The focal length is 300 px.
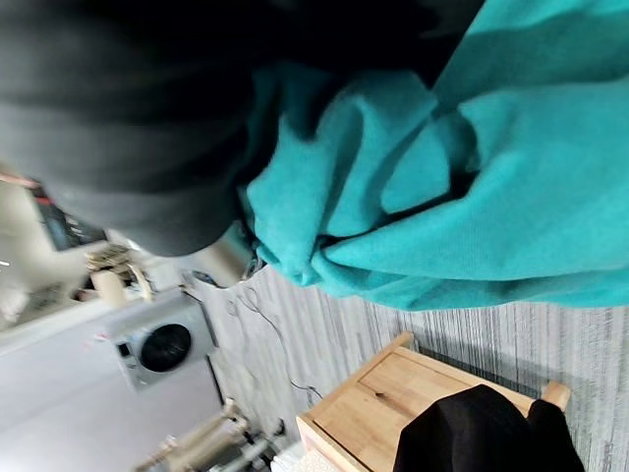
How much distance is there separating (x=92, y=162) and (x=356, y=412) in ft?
2.912

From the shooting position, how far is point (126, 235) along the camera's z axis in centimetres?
9.0

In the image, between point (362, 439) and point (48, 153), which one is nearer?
point (48, 153)

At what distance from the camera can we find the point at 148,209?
0.263 feet

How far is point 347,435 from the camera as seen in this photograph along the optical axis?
0.750 metres

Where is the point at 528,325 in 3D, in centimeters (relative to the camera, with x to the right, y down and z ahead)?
(55.8, 19.7, 74.6)

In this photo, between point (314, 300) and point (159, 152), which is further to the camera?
point (314, 300)

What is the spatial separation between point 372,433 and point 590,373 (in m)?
0.520

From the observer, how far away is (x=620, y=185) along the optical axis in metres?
0.076

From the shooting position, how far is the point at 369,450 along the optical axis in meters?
0.697

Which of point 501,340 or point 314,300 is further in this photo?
point 314,300

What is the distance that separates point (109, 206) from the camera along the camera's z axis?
0.079 m

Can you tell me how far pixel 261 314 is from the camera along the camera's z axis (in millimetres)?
1765

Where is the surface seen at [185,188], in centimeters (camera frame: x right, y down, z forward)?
(-3.2, -1.6, 7.8)

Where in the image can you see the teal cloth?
[452,188]

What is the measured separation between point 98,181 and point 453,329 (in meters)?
0.985

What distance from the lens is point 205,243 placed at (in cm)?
10.8

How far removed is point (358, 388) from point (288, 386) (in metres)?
0.992
